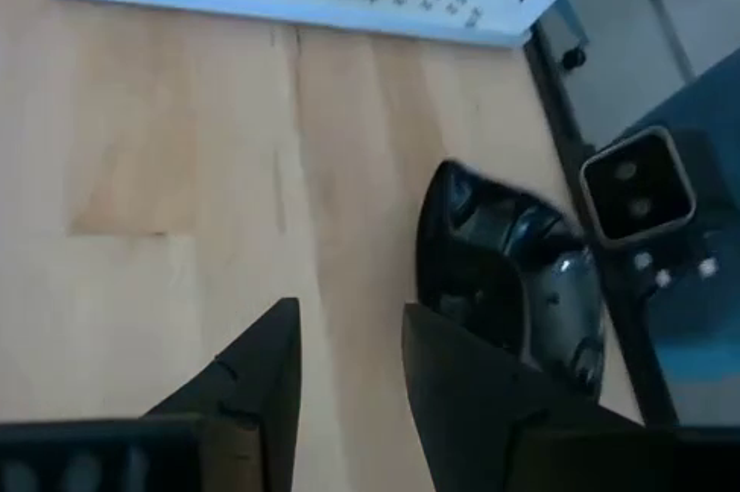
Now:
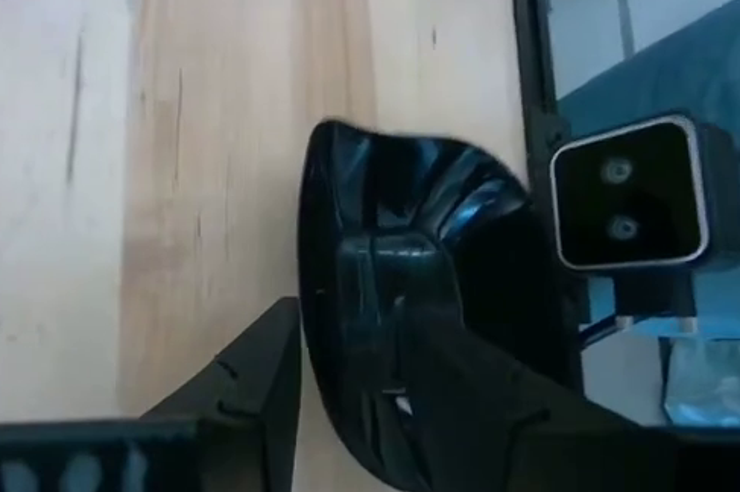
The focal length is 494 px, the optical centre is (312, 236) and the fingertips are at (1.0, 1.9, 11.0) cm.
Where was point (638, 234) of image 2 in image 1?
[651, 210]
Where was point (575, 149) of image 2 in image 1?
[595, 161]
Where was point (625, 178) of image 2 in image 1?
[633, 174]
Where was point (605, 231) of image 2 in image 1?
[628, 212]
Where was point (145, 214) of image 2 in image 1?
[326, 244]
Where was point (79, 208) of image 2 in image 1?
[291, 245]
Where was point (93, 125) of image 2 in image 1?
[289, 196]
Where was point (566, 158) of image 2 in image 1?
[590, 168]
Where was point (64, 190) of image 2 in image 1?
[280, 236]
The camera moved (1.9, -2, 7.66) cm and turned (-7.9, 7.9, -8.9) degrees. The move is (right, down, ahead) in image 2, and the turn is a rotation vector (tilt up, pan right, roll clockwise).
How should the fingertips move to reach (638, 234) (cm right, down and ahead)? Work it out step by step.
In image 1: (651, 210)
Lens distortion: small
Corrected for the turn = (651, 210) rotated by (7.9, -7.9, 8.9) degrees = (567, 190)
Parallax in x = 567 − 638 = -71 px
Pixels from centre = 567 − 312 = 255 px
Depth = (focal length × move right − pixels from centre × move ahead) / parallax = (494 × 1.9 − 255 × 7.66) / (-71) = (938.6 − 1953.3) / (-71) = -1014.7 / (-71) = 14.3 cm
Right of the camera = (x − centre x) × depth / focal length = (638 − 312) × 14.3 / 494 = 9.4 cm
Down from the camera = (y − centre y) × depth / focal length = (234 − 236) × 14.3 / 494 = -0.1 cm
From the fingertips = (right, down, depth) − fingertips = (9.4, -0.1, 14.3) − (1.0, 1.9, 11.0) = (8.4, -2.0, 3.3) cm
Between the fingers? no
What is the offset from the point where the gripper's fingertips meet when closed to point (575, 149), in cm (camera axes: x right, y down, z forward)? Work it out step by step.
In image 1: (595, 161)
Lens distortion: small
Corrected for the turn = (595, 161) rotated by (7.9, -7.9, 8.9) degrees = (529, 135)
Parallax in x = 529 − 575 = -46 px
Pixels from centre = 529 − 312 = 217 px
Depth = (focal length × move right − pixels from centre × move ahead) / parallax = (494 × 1.9 − 217 × 7.66) / (-46) = (938.6 − 1662.22) / (-46) = -723.62 / (-46) = 15.7 cm
Right of the camera = (x − centre x) × depth / focal length = (575 − 312) × 15.7 / 494 = 8.4 cm
Down from the camera = (y − centre y) × depth / focal length = (149 − 236) × 15.7 / 494 = -2.8 cm
From the fingertips = (right, down, depth) − fingertips = (8.4, -2.8, 15.7) − (1.0, 1.9, 11.0) = (7.4, -4.7, 4.7) cm
Between the fingers? no
